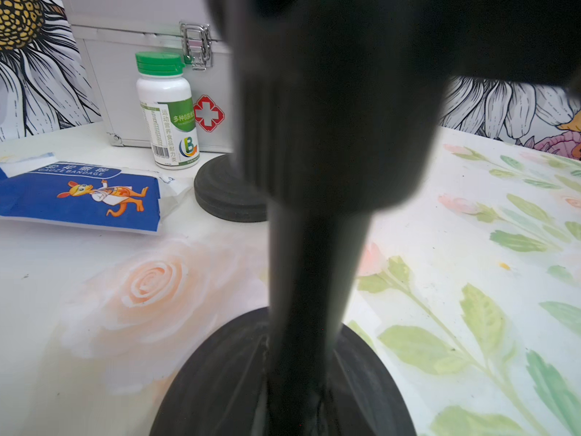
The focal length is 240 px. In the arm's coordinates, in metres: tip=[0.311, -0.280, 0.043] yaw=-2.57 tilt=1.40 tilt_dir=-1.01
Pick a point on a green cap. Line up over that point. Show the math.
Green cap: at (154, 62)
Spot straight below the gripper: (286, 398)
Error right in the picture ~ -0.142 m
Error up in the picture ~ 0.222 m
Picture right, in the arm's axes = (cos(yaw), sin(yaw)) = (cos(-2.57), sin(-2.57)) = (-0.841, -0.541)
Picture up, in the arm's axes = (-sin(yaw), cos(yaw)) = (0.541, -0.841)
Move = error right * picture right + error up * picture up = -0.142 * (-0.841, -0.541) + 0.222 * (0.541, -0.841) = (0.240, -0.110) m
Target = tip + move = (0.311, -0.280) + (0.240, -0.110) = (0.551, -0.390) m
Length of the move = sqrt(0.240**2 + (-0.110)**2) = 0.264 m
Lined up already (within 0.02 m)? 0.264 >= 0.02, so no
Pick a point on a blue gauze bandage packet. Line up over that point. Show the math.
Blue gauze bandage packet: at (45, 189)
Spot straight below the gripper: (286, 398)
Error right in the picture ~ -0.185 m
Error up in the picture ~ 0.107 m
Picture right, in the arm's axes = (cos(yaw), sin(yaw)) = (cos(-2.57), sin(-2.57)) = (-0.841, -0.541)
Picture up, in the arm's axes = (-sin(yaw), cos(yaw)) = (0.541, -0.841)
Move = error right * picture right + error up * picture up = -0.185 * (-0.841, -0.541) + 0.107 * (0.541, -0.841) = (0.213, 0.010) m
Target = tip + move = (0.311, -0.280) + (0.213, 0.010) = (0.524, -0.270) m
Length of the move = sqrt(0.213**2 + 0.010**2) = 0.213 m
Lined up already (within 0.02 m)? 0.213 >= 0.02, so no
